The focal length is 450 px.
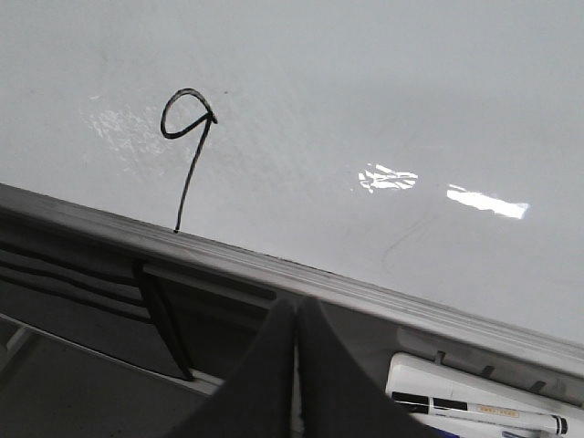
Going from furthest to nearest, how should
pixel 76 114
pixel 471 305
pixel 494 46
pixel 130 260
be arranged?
pixel 130 260, pixel 76 114, pixel 471 305, pixel 494 46

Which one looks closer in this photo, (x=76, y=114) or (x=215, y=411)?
(x=215, y=411)

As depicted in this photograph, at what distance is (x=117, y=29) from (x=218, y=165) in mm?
121

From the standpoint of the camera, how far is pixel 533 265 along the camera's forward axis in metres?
0.262

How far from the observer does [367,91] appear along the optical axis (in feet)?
0.906

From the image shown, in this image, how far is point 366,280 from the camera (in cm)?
29.2

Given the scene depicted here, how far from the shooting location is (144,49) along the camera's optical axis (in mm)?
316

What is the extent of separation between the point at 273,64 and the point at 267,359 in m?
0.242

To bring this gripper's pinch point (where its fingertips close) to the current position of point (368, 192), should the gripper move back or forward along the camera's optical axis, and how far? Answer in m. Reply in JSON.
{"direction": "forward", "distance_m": 0.167}

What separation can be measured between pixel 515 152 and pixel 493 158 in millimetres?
12

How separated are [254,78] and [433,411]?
0.311 meters

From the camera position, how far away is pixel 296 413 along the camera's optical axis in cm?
9.8

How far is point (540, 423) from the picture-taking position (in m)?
0.376

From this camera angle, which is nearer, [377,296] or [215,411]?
[215,411]

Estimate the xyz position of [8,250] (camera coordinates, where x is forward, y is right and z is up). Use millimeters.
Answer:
(512, -326, -47)

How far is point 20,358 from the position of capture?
1131mm

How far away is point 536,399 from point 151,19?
0.430 meters

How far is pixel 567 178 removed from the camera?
251 millimetres

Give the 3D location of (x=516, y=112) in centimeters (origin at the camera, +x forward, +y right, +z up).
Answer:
(25.4, 12.5, 5.5)

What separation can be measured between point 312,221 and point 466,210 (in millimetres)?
96

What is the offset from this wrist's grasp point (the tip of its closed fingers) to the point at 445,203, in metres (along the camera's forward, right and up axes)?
(0.154, 0.090, 0.035)

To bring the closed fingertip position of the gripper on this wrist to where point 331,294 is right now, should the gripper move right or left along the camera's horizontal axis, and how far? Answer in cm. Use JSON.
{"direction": "right", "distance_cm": 2.3}

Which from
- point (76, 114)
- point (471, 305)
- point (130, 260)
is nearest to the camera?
point (471, 305)

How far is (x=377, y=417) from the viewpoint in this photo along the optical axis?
64 mm

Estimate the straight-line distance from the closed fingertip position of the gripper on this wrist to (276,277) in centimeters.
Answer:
18.9

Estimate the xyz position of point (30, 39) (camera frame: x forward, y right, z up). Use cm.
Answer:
(34.0, -20.0, 12.8)
